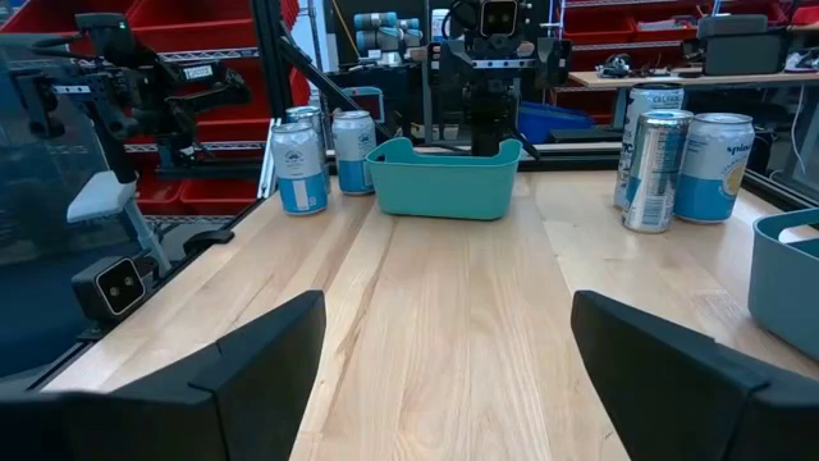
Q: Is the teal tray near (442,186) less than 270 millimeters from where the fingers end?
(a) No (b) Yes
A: a
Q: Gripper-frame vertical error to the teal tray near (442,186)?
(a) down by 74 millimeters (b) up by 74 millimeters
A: a
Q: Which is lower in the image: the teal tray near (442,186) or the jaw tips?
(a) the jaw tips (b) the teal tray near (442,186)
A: a
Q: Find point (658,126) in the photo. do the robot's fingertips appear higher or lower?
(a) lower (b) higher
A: a
